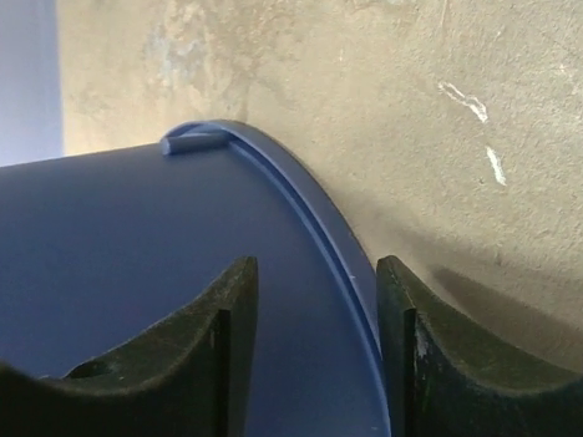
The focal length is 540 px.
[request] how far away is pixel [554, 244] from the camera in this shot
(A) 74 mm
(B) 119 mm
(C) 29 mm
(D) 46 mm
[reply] B
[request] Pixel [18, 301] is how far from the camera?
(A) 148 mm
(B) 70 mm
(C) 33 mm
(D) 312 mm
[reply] A
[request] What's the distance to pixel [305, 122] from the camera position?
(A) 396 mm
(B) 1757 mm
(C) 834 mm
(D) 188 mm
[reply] D
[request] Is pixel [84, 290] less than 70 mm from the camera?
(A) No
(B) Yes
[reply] A
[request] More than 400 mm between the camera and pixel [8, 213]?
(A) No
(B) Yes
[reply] A
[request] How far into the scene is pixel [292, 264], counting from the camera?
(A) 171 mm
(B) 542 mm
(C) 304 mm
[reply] A
